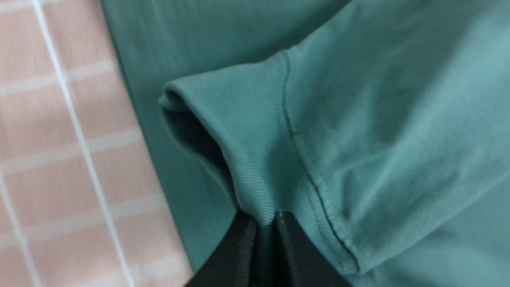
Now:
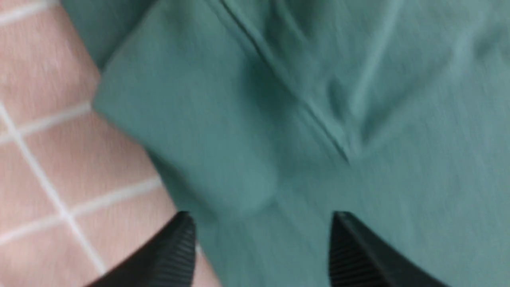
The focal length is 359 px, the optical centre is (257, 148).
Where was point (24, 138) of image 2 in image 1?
out of view
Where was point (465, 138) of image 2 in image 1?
out of view
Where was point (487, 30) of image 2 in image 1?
out of view
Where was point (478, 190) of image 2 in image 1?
out of view
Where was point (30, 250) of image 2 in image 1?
out of view
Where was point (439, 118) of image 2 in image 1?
out of view
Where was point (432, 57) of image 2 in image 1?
out of view
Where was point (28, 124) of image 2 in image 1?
out of view
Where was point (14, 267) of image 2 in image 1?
out of view
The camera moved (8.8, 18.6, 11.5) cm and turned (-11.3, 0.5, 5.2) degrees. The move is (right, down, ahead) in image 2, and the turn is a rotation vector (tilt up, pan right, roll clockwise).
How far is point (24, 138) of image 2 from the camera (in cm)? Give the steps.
In image 1: out of view, so can't triangulate
Estimated depth: about 14.2 cm
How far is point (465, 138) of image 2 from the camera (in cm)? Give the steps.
In image 1: out of view, so can't triangulate
Estimated depth: about 16.1 cm
